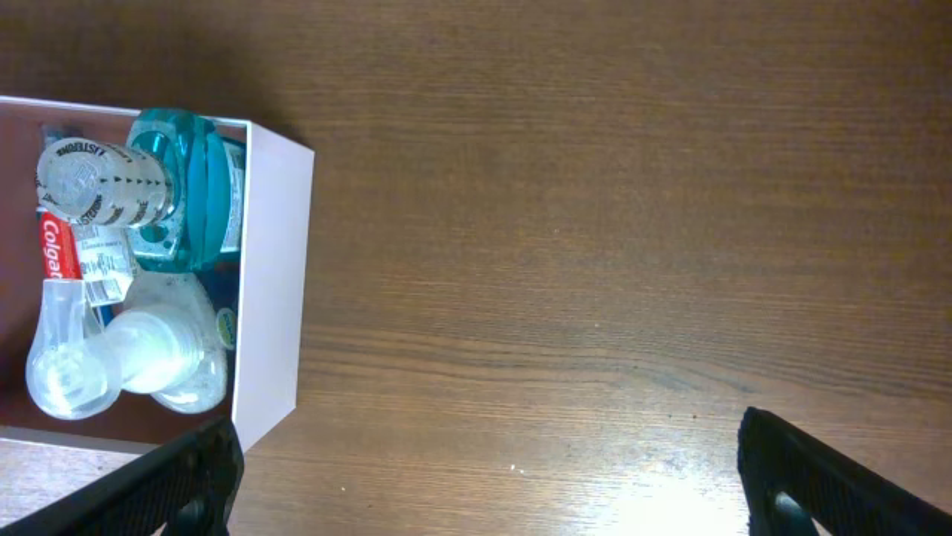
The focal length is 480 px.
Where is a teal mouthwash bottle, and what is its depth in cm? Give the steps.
Pixel: (156, 185)
Endpoints: (37, 190), (243, 190)
Apparent size = 243 - 37 = 206 px
Real size ~ 8.8 cm
Distance from the camera = focal length * real size / apparent size = 480 * 8.8 / 206 = 20.5 cm
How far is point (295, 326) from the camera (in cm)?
33.8
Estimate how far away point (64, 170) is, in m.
0.172
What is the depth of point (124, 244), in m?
0.322
